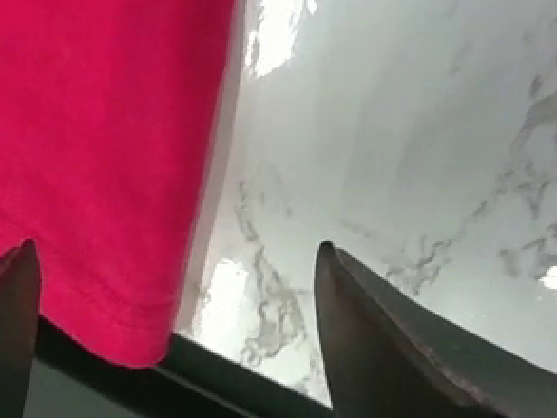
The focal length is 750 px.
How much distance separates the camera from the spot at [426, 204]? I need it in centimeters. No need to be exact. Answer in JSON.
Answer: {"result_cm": 16}
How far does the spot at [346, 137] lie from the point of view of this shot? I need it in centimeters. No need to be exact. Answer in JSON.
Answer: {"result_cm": 16}
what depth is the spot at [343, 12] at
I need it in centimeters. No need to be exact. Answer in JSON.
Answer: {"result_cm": 15}
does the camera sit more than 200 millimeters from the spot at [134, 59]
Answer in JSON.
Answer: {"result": false}
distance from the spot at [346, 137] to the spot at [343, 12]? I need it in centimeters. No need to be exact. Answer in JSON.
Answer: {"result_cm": 3}
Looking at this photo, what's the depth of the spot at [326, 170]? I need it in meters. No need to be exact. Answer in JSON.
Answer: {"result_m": 0.17}
